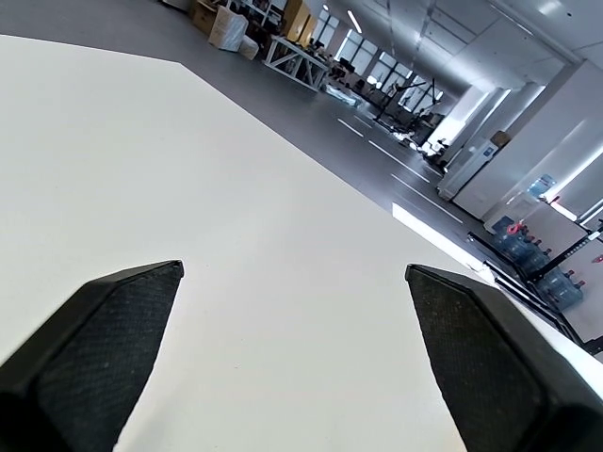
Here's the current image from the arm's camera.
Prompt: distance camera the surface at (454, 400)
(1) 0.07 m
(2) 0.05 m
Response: (1) 0.07 m

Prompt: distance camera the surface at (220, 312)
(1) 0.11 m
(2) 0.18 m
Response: (2) 0.18 m

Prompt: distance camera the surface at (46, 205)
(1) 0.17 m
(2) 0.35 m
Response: (1) 0.17 m

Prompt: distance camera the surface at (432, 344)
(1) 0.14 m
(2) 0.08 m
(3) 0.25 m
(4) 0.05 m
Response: (2) 0.08 m

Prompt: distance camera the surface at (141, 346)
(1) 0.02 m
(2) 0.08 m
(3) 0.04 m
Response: (2) 0.08 m

